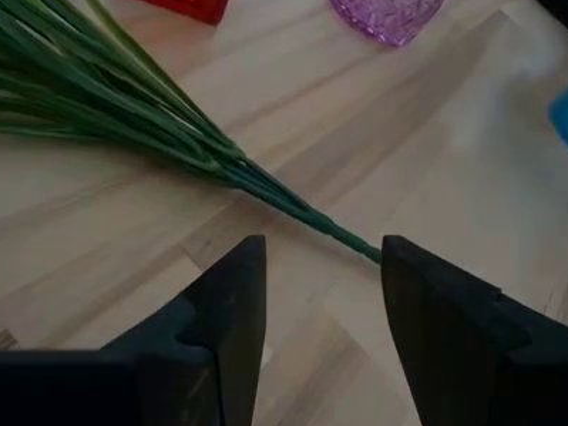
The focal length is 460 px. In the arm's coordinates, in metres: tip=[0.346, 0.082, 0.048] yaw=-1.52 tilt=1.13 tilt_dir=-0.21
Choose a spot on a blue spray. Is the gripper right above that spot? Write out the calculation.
Blue spray: pixel (41, 76)
Going straight down, the gripper lands at: (239, 332)
Gap right in the image ~ -0.079 m
Gap up in the image ~ 0.061 m
Image right, in the arm's axes = (cos(yaw), sin(yaw)) = (cos(-1.52), sin(-1.52)) = (0.051, -0.999)
Image up, in the arm's axes = (-sin(yaw), cos(yaw)) = (0.999, 0.051)
Move = gap right * image right + gap up * image up = -0.079 * (0.051, -0.999) + 0.061 * (0.999, 0.051) = (0.057, 0.082) m
Goal = tip + move = (0.346, 0.082) + (0.057, 0.082) = (0.403, 0.164) m
Distance to move = sqrt(0.057**2 + 0.082**2) = 0.100 m
Lined up (within 0.02 m)? 0.100 >= 0.02, so no
